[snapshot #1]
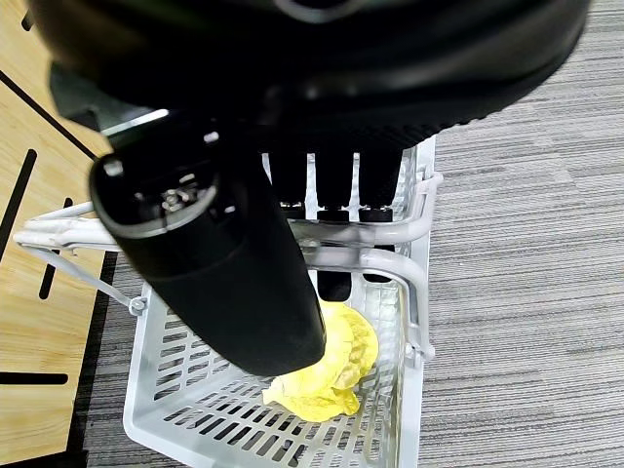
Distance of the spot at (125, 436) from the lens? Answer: Close to 552mm.
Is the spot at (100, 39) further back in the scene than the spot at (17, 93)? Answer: No.
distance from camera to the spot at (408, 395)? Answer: Somewhere near 209mm.
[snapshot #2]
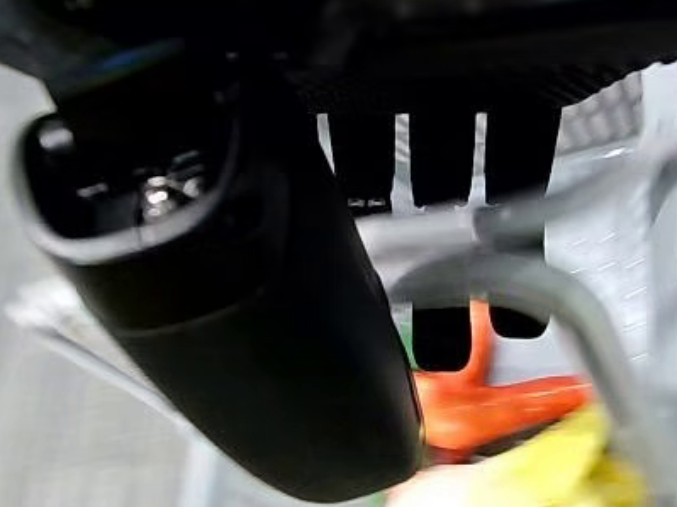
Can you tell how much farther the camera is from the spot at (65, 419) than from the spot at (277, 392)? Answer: About 930mm.
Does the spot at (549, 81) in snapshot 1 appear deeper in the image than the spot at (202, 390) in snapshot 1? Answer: Yes.
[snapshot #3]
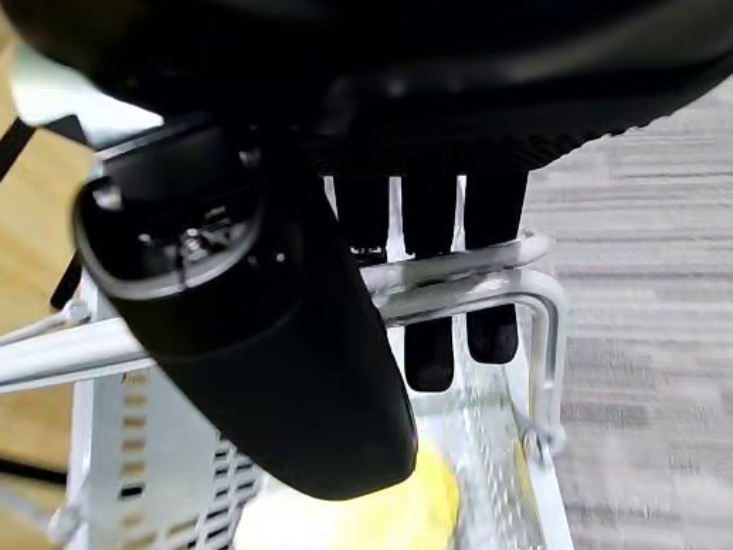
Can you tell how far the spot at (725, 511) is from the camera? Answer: The spot at (725, 511) sits about 473mm away.
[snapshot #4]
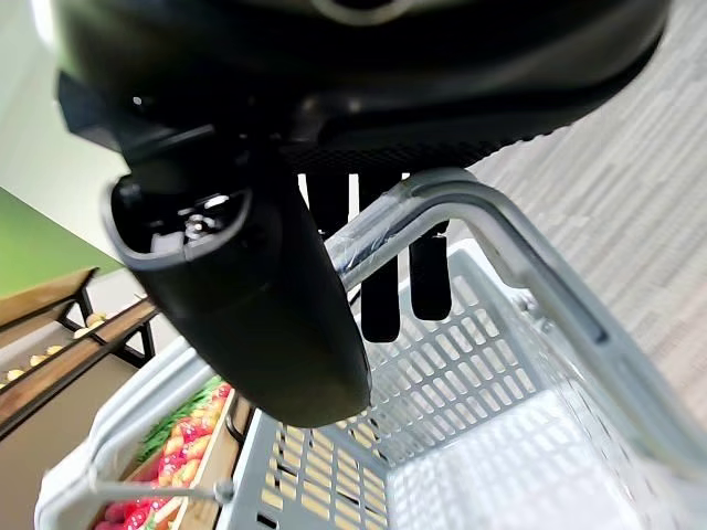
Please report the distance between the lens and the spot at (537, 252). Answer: 92mm.
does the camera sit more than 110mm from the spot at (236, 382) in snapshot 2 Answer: No.
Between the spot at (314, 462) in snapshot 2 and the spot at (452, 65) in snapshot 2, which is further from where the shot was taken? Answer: Looks like the spot at (314, 462) in snapshot 2.
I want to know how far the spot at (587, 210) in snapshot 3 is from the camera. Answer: It's 784mm away.
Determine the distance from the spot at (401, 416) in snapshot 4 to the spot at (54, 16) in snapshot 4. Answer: I'd say 395mm.
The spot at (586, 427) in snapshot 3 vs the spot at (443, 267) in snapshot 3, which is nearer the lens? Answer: The spot at (443, 267) in snapshot 3 is closer to the camera.
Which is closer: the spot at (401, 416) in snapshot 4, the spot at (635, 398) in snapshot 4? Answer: The spot at (635, 398) in snapshot 4, it seems.
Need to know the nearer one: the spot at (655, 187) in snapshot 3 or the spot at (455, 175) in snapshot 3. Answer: The spot at (455, 175) in snapshot 3.
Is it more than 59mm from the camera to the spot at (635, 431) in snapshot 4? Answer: Yes.
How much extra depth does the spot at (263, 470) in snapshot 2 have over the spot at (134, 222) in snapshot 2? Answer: 22mm more distance.
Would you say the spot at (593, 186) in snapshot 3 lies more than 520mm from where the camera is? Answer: Yes.
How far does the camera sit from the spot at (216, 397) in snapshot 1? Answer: Around 337mm.
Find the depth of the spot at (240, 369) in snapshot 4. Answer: I'd estimate 63mm.
